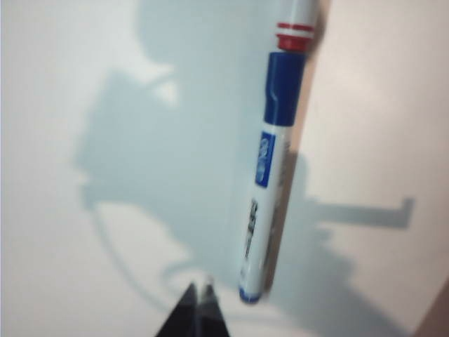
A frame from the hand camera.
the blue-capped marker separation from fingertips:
76 millimetres.
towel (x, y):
No towel in view.
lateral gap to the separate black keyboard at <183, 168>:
Not in the image.
